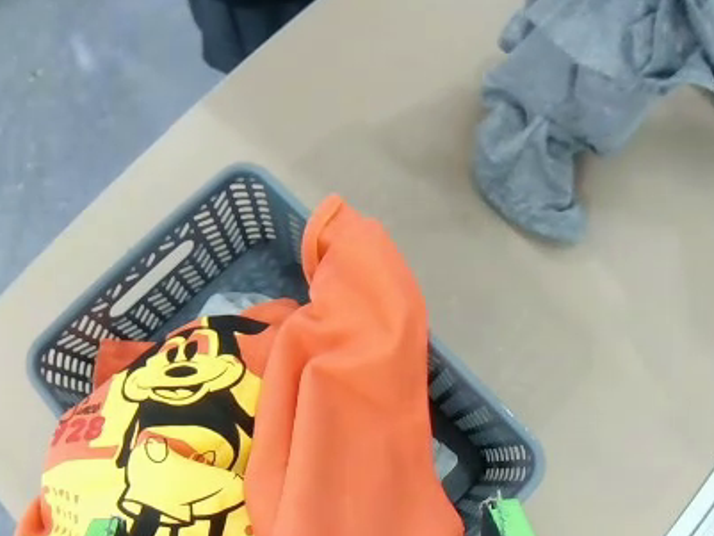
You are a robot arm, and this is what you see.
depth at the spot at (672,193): 0.59m.
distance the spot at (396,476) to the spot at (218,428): 0.12m.
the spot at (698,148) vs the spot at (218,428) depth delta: 0.24m.
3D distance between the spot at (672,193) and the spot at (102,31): 1.64m.
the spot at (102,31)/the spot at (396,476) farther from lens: The spot at (102,31).
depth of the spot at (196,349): 0.41m.
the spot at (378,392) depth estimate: 0.40m.
